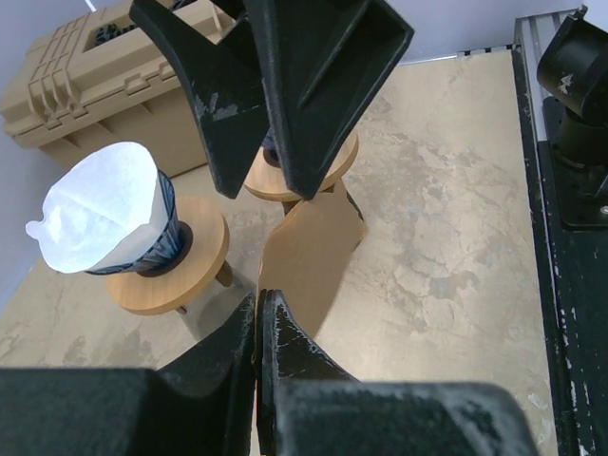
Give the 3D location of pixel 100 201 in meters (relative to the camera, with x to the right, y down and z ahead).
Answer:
(-0.148, -0.019, 0.289)

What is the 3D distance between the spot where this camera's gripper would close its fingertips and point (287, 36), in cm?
9.7

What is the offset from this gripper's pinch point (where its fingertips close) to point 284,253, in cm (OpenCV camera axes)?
(0.6, -1.5, 1.9)

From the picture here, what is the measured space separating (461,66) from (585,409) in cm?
49.1

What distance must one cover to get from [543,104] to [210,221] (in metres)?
0.441

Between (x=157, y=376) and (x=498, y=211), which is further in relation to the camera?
(x=498, y=211)

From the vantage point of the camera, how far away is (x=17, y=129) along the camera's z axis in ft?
1.690

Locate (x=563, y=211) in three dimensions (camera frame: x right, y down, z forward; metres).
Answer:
(0.258, -0.016, 0.413)

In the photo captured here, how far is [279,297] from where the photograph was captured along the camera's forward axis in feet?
0.441

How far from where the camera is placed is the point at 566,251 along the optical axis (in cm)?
39.6

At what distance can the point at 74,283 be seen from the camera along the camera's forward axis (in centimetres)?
57.6

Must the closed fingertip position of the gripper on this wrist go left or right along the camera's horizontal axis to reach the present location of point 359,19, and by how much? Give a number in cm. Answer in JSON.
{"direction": "right", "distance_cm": 3.5}

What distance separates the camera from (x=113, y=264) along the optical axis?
0.272 metres

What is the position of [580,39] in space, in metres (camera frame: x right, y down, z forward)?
(0.234, -0.160, 0.353)

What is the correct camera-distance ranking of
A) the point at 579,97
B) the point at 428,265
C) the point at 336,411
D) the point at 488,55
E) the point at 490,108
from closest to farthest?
1. the point at 336,411
2. the point at 579,97
3. the point at 428,265
4. the point at 490,108
5. the point at 488,55

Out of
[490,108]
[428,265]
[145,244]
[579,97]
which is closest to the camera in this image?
[145,244]

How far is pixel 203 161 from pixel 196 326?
29.5cm

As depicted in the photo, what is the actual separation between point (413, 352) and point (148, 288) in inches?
9.67

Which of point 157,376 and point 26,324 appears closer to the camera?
point 157,376

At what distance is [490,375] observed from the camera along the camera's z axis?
353 millimetres

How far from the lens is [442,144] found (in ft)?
1.751

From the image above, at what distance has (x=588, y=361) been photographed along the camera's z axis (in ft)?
1.099

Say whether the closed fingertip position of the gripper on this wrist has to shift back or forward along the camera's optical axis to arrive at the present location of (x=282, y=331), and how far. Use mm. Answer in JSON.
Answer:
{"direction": "back", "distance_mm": 46}

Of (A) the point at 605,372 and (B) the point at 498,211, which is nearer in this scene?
(A) the point at 605,372

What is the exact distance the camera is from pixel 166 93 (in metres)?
0.530

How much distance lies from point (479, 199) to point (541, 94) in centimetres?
19.1

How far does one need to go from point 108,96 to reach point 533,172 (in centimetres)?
51.7
